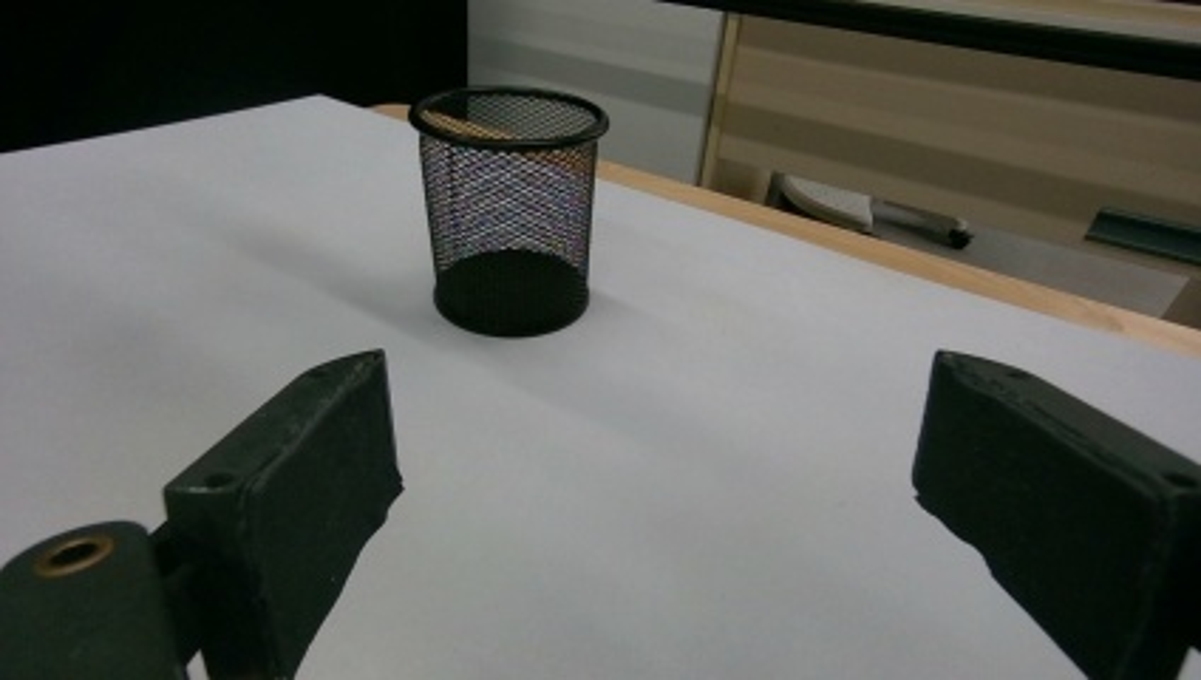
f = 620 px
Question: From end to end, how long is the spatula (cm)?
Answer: Not in view.

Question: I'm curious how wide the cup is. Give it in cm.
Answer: 7.6

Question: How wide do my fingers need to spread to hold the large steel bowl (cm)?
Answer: No large steel bowl in view.

